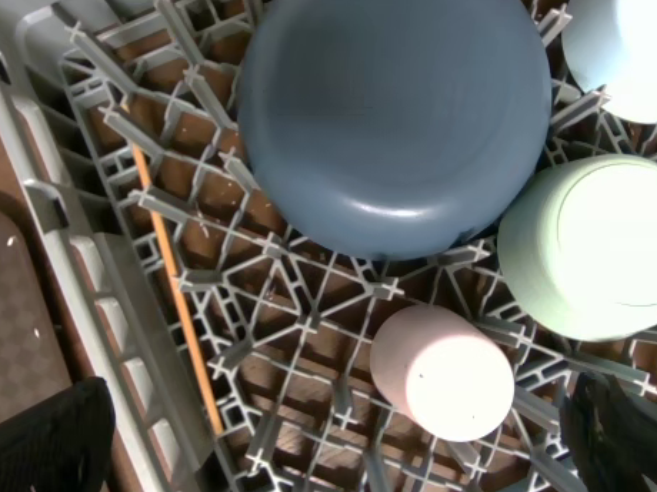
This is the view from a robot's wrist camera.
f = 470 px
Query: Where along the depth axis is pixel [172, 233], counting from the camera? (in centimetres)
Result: Roughly 33.7 centimetres.
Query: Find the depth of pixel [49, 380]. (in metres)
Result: The camera is 0.340 metres from pixel [49, 380].
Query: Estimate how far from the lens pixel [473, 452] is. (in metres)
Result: Depth: 0.324 metres.
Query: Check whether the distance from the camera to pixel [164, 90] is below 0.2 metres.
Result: no
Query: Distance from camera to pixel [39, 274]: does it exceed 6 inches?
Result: yes
